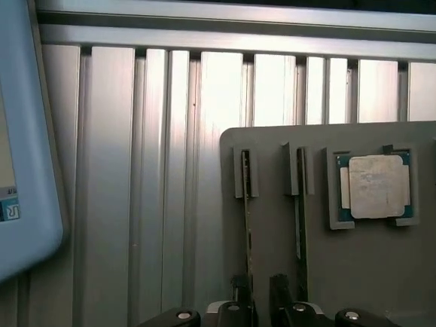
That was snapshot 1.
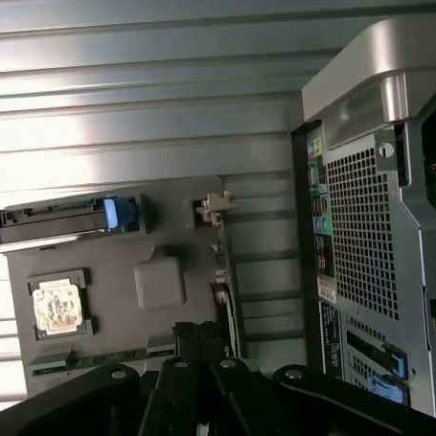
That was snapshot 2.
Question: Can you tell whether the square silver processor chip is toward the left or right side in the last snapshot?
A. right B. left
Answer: B

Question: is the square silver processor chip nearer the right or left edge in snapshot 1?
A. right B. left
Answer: A

